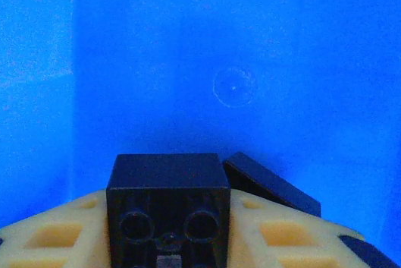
1. Distance of the black lego cube at (167, 176) from the gripper fingertips? [millimeters] Digits only.
19
